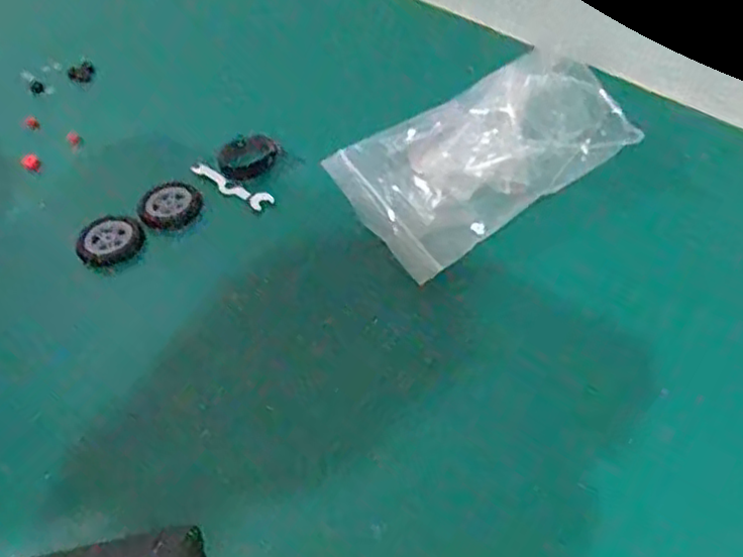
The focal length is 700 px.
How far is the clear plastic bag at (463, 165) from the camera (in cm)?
40.6
